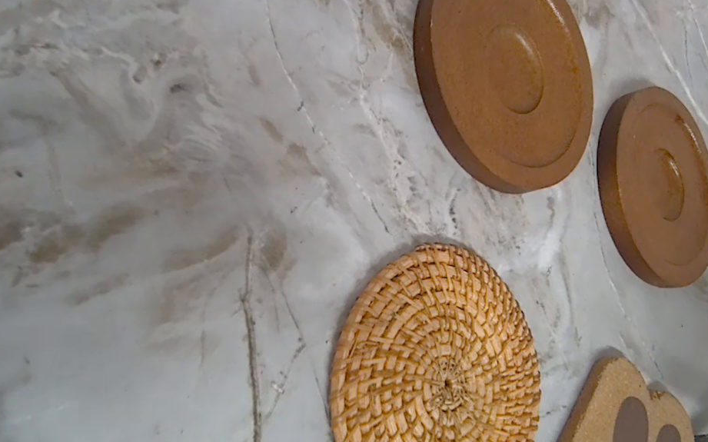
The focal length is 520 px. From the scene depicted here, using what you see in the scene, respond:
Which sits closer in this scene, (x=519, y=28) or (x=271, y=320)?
(x=271, y=320)

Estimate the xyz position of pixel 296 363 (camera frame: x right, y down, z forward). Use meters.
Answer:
(-0.020, 0.046, 0.175)

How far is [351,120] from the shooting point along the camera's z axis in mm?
201

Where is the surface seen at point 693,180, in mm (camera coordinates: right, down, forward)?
(208, -23, 325)

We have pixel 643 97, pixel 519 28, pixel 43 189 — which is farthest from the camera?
pixel 643 97

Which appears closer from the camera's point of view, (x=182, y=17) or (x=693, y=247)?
(x=182, y=17)

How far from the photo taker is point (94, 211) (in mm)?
147

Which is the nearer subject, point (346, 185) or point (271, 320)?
point (271, 320)

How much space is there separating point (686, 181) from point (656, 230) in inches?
1.95

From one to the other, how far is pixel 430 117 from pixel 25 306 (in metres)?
0.16

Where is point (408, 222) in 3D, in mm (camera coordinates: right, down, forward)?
(22, 1, 209)

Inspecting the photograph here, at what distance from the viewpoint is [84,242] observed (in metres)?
0.14

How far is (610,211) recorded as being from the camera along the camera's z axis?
0.919 ft

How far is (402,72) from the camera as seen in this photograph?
0.22 m

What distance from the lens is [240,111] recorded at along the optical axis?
17.5cm

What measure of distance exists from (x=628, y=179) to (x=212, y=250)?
228mm

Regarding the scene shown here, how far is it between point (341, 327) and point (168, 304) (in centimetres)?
6.2

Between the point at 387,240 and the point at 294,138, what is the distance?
2.03 inches

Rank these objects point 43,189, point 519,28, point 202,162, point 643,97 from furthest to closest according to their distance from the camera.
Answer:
1. point 643,97
2. point 519,28
3. point 202,162
4. point 43,189

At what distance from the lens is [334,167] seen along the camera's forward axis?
0.19 meters

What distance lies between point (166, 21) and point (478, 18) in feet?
0.45

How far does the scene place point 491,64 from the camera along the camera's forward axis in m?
0.24

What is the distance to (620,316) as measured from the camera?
0.923 feet
